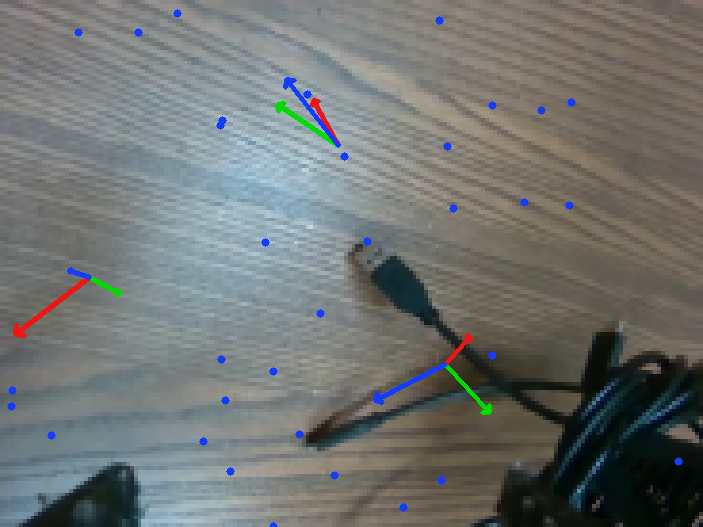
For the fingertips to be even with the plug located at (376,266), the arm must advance 182 mm.
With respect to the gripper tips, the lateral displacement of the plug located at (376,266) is 24 mm to the right.
